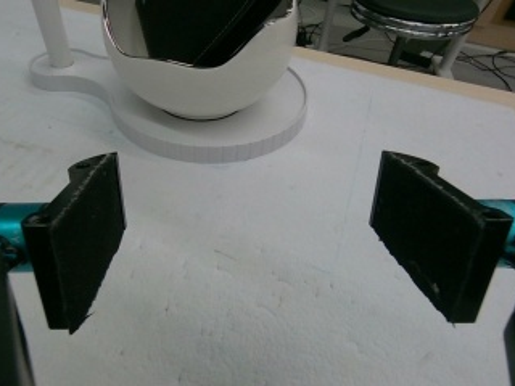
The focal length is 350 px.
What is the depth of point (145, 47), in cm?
25.5
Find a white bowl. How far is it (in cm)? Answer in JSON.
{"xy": [201, 73], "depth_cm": 20.7}
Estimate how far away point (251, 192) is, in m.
0.23
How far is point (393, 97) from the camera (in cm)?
32.8
